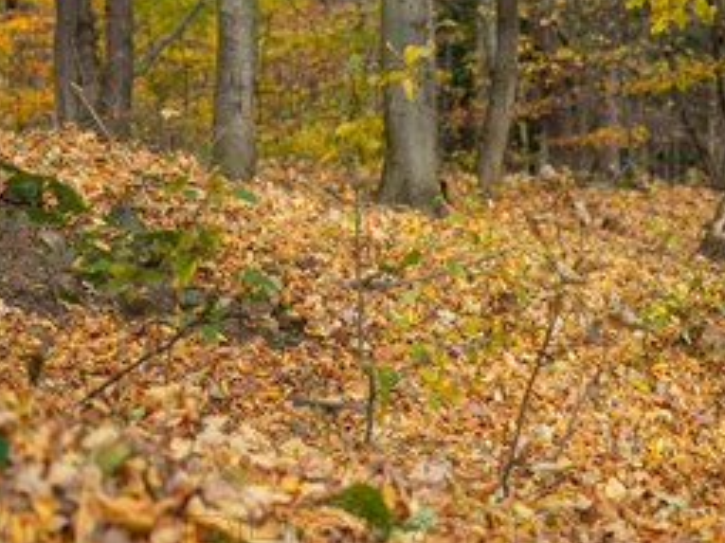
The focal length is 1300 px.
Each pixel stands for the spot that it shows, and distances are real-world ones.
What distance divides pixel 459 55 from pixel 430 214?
43.3 ft

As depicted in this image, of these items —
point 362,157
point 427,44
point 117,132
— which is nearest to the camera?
point 427,44

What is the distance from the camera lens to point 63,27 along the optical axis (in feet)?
40.6

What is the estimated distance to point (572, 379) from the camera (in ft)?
22.2

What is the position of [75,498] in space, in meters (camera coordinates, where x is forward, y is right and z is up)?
(3.48, -0.74, -0.58)

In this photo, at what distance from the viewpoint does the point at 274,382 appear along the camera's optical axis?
640 centimetres

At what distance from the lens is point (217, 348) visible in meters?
6.69

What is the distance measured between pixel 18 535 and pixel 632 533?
86.3 inches

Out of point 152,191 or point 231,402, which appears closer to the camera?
point 231,402

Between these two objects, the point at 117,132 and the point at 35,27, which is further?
the point at 35,27

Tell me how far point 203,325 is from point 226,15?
13.8ft

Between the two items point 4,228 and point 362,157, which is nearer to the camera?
point 4,228

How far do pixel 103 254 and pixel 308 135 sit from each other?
10358 millimetres

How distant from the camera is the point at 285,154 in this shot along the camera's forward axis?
59.5 feet

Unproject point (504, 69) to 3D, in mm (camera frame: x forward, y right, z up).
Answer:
(12170, 1347, 1913)

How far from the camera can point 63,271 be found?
7292 mm

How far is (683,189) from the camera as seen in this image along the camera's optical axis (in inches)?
643

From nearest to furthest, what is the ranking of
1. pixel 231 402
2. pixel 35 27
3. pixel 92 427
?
pixel 92 427, pixel 231 402, pixel 35 27

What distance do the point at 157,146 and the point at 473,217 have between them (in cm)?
273

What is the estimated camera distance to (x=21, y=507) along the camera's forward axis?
3391mm

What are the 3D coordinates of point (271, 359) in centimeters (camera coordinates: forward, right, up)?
(666, -45, -44)

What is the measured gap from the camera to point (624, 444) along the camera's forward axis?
5913 mm

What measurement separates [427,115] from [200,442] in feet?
20.7
